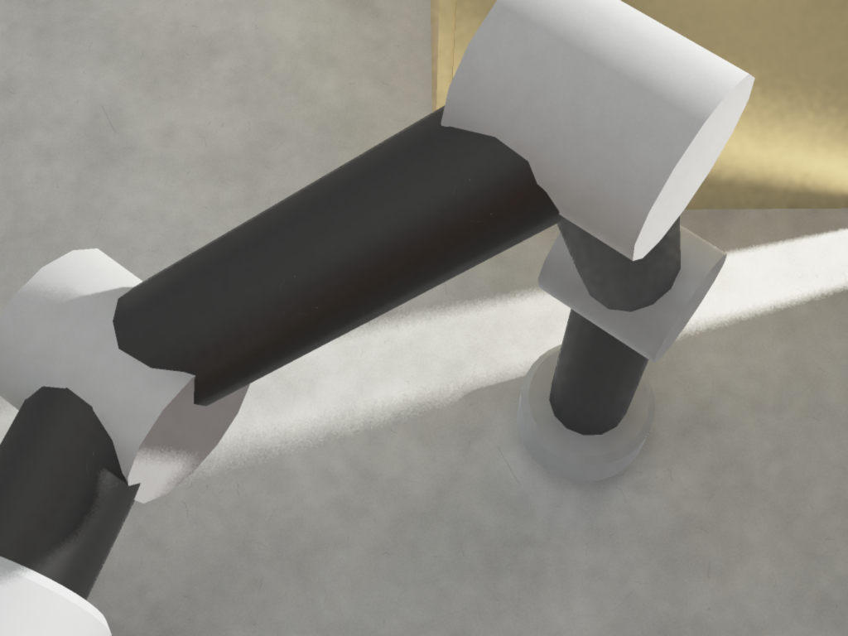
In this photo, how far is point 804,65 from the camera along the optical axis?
2.041ft

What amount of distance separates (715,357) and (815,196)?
0.392ft

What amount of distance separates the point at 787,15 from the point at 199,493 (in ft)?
1.27

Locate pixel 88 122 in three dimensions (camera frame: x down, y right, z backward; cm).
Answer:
(-12.2, -21.0, -77.2)

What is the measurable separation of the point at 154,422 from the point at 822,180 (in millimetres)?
496

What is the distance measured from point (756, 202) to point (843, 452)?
0.16 m

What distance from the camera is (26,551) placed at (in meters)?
0.33

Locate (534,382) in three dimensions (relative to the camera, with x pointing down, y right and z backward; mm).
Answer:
(34, 59, -660)

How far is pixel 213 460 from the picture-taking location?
0.68m

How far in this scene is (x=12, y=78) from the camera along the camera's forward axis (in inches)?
30.97

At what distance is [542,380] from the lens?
660mm

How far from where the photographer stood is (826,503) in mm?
668

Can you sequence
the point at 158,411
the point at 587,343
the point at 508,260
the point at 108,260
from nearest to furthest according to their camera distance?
the point at 158,411, the point at 108,260, the point at 587,343, the point at 508,260

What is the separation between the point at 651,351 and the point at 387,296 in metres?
0.20

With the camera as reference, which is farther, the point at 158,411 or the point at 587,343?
the point at 587,343

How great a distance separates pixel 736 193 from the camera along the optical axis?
28.81 inches

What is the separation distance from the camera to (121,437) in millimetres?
350

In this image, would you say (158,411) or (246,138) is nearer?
(158,411)

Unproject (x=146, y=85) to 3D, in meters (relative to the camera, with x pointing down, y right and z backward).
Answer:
(-0.147, -0.176, -0.785)

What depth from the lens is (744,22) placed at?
1.941ft

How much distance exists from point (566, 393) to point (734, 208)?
203 millimetres

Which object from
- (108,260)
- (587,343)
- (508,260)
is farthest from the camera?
(508,260)
